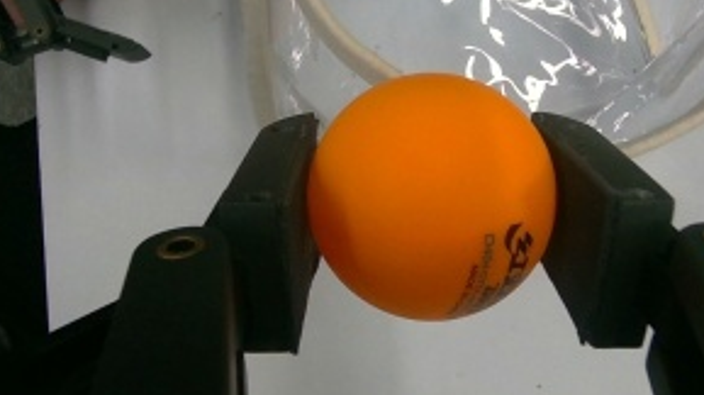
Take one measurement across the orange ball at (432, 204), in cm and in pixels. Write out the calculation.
Real size ≈ 4.4 cm
Edge pixels: (432, 74), (432, 320)
Size in pixels = 320 - 74 = 246 px
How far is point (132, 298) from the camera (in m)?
0.064
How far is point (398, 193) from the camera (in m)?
0.084
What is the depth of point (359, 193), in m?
0.086
